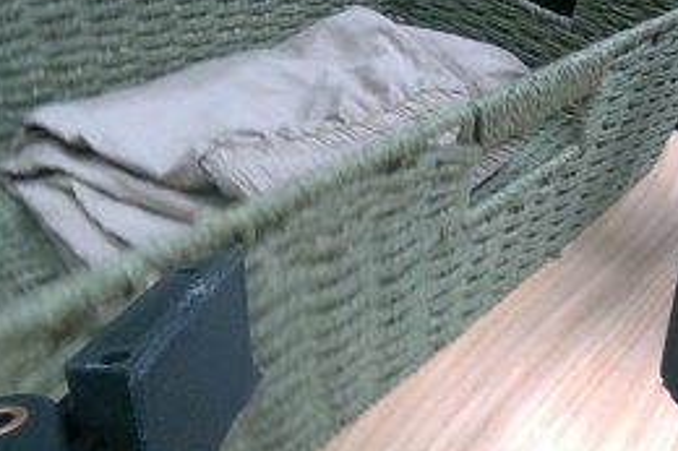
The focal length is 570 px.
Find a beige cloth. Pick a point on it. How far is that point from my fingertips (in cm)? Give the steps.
Where the fingertips would meet: pixel (455, 309), depth ≈ 11.4 cm
Beige cloth: pixel (131, 157), depth ≈ 26.4 cm
Ahead = object depth - fingertip depth = 26.4 - 11.4 = 15.0 cm
Right of the fingertips ≈ -13.9 cm
Down from the fingertips ≈ -6.1 cm
Total distance = √(ahead² + right² + down²) = √(15.0² + (-13.9)² + (-6.1)²) = 21.3 cm
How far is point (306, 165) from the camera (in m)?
0.267
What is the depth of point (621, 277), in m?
0.309
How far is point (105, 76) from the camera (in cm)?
33.5
